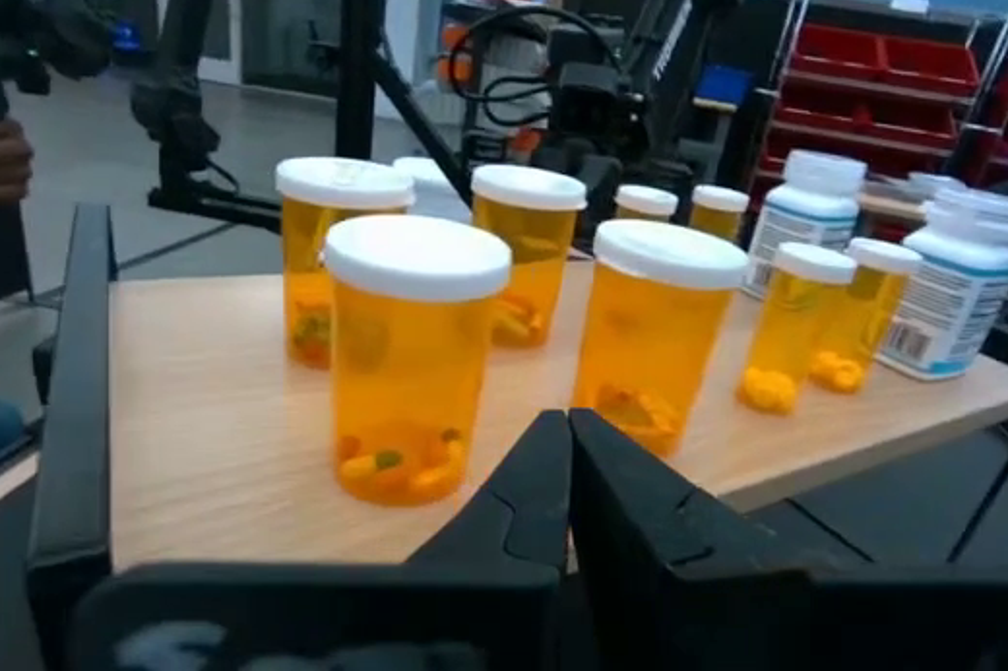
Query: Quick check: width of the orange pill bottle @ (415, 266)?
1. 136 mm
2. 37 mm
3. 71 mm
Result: 2.
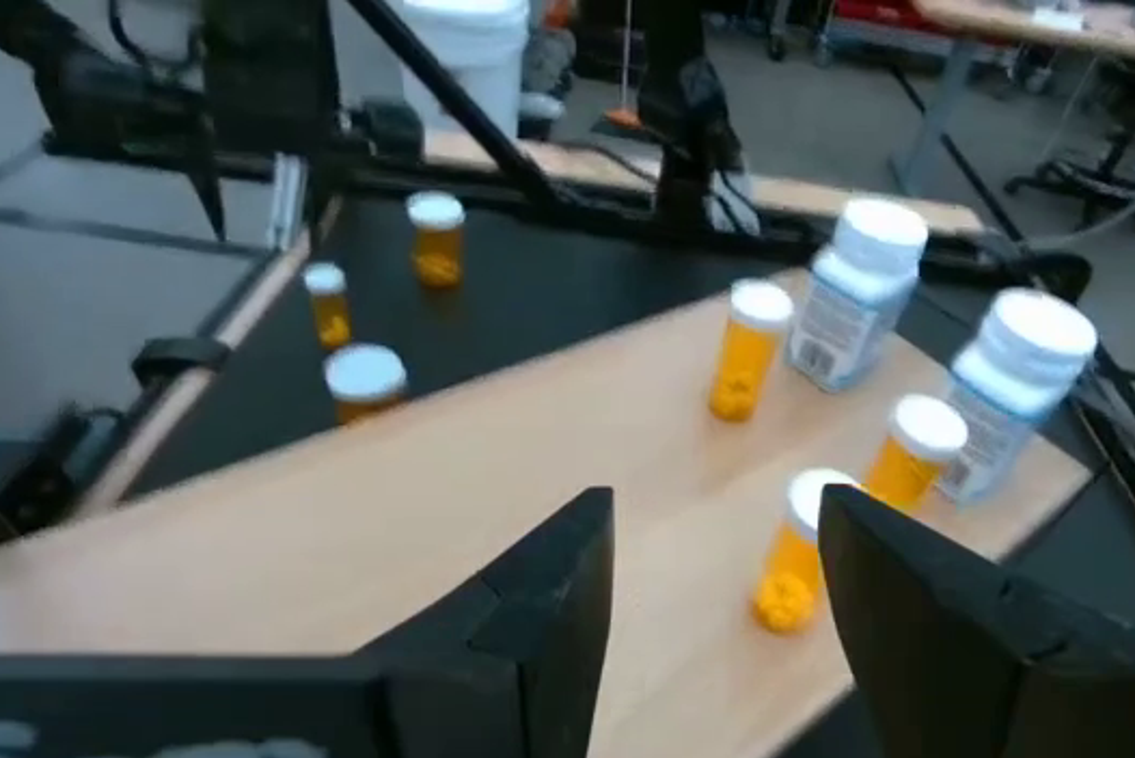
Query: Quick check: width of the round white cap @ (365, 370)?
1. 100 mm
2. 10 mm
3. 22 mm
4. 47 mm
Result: 4.
